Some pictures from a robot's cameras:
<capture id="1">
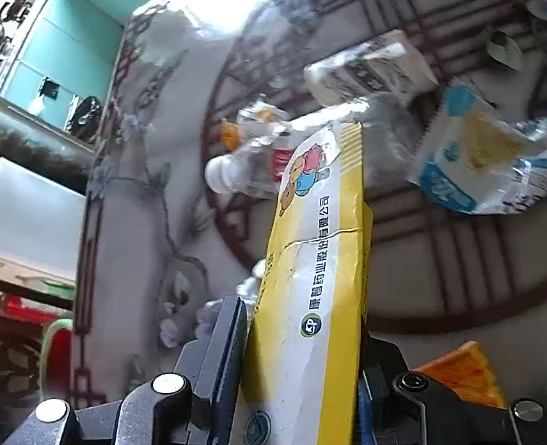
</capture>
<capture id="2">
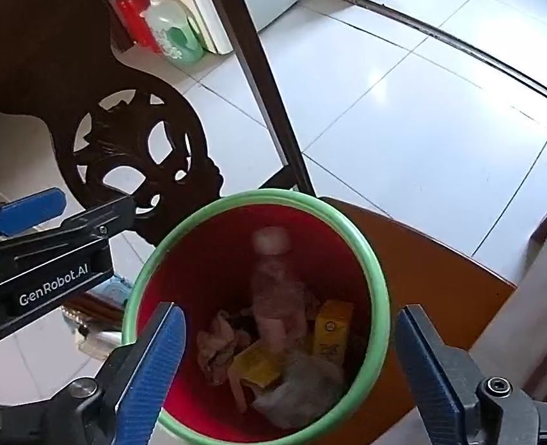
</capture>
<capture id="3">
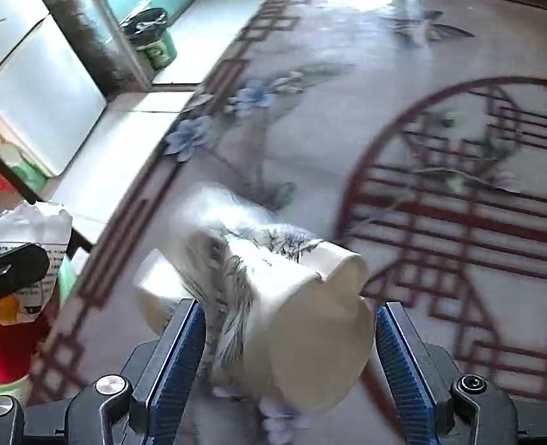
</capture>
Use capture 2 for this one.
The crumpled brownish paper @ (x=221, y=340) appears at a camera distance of 447 mm.
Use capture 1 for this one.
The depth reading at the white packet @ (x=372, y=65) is 249 mm.
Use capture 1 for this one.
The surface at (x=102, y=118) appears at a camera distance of 566 mm.
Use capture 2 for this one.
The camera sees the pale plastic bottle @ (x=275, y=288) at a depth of 413 mm.
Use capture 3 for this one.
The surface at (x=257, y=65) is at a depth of 471 mm.
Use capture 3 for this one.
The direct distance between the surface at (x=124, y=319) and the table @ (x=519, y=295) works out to 333 mm.
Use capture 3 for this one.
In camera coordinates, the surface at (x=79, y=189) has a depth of 1576 mm.
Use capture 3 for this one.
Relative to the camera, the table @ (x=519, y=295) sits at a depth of 256 mm.
